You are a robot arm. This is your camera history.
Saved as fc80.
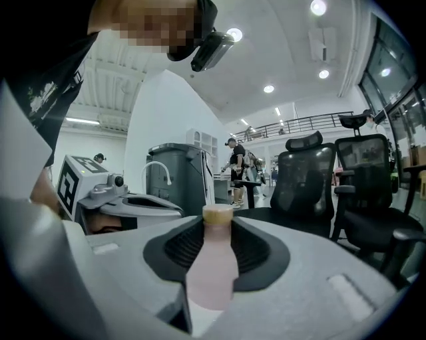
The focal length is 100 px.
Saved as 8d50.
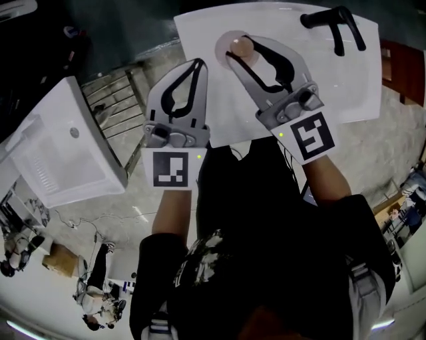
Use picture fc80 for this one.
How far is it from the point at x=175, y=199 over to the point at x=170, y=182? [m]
Estimated: 0.19 meters.
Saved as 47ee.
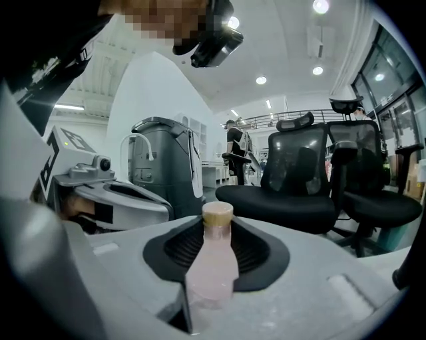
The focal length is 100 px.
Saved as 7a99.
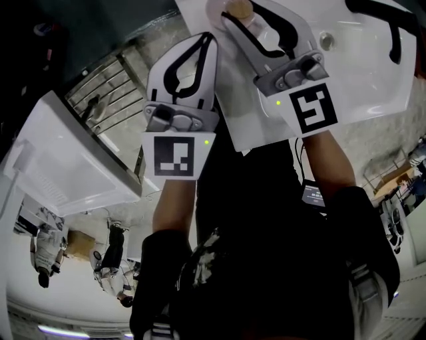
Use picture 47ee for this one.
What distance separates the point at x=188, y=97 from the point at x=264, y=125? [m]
Looks like 4.60 meters.
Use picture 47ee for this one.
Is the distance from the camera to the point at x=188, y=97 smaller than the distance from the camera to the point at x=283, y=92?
Yes.
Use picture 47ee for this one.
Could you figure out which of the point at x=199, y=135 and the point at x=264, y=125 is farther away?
The point at x=264, y=125 is more distant.
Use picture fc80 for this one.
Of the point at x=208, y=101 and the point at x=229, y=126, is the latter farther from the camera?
Yes.
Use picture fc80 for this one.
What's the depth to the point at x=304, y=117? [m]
4.00 meters.
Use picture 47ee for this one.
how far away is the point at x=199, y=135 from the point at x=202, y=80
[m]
Looks like 4.30 meters.
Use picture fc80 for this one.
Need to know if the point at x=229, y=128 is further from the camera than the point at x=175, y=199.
Yes.
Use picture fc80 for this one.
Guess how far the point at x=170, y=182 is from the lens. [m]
Its depth is about 0.73 meters.
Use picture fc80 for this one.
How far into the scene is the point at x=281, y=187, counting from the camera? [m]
About 0.76 meters.
